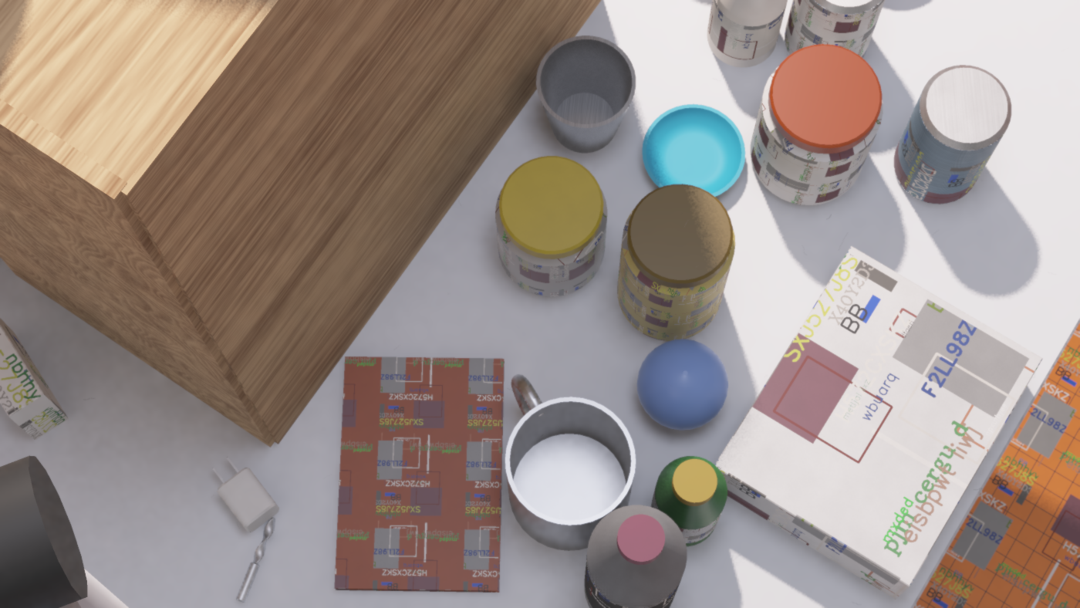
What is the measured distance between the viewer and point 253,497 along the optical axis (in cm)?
142.4

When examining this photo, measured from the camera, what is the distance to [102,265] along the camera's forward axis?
1.166 metres

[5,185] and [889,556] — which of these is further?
[889,556]

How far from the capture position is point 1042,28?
61.31 inches

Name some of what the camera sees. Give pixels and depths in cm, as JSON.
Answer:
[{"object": "jar", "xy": [675, 261], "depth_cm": 135.4}, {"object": "mug", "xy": [566, 467], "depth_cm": 145.4}]

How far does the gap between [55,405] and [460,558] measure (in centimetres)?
31.6

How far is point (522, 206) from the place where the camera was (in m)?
1.411

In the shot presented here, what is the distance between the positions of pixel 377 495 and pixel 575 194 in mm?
264

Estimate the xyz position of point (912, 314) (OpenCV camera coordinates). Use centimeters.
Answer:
(27.0, 0.8, 142.6)

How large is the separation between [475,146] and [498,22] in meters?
0.156

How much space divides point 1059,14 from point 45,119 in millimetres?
900

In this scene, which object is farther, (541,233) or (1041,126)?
(1041,126)

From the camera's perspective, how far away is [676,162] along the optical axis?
152.2 cm

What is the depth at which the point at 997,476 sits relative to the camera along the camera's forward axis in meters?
2.299

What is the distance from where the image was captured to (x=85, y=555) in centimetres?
144.1

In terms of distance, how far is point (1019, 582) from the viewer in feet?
7.426

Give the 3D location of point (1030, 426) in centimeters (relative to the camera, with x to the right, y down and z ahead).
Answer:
(57.7, 14.4, 231.6)

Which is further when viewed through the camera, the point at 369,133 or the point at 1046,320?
the point at 1046,320
